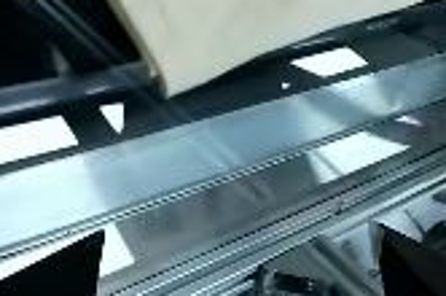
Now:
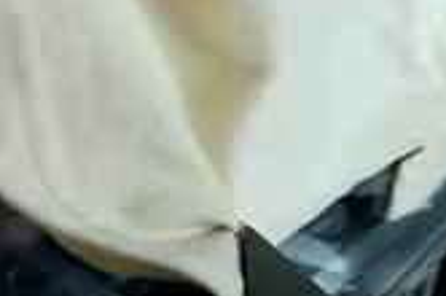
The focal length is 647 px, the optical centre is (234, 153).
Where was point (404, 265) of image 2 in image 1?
out of view
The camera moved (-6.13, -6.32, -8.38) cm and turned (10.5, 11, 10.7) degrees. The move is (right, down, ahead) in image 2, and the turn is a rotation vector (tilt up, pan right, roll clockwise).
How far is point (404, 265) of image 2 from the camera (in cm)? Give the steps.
Same point in image 1: out of view, so can't triangulate
Depth by eye ≈ 62.2 cm
